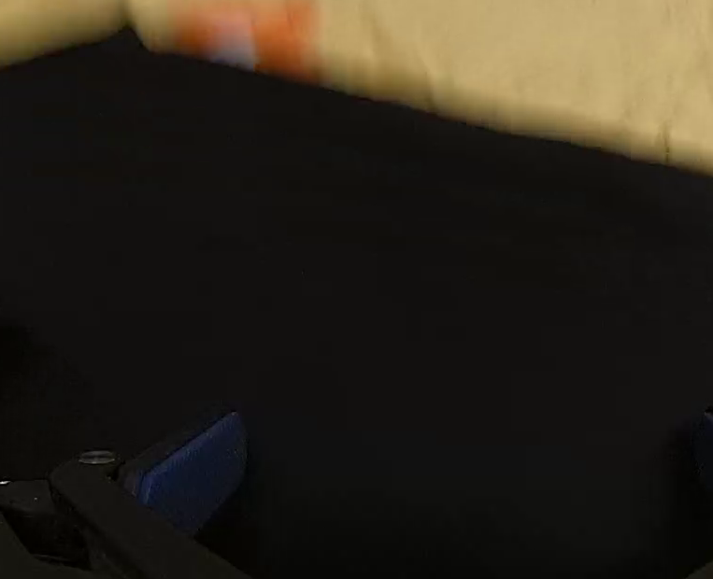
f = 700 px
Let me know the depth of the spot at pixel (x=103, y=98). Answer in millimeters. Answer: 225 mm.
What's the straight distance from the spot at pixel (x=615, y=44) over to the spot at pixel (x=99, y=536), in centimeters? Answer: 23.7 cm.
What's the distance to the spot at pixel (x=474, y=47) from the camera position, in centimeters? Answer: 24.4 cm.
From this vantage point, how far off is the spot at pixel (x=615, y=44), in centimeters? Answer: 23.7 cm.
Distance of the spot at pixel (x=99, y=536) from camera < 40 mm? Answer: No.
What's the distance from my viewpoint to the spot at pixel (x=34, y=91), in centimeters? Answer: 26.3 cm.
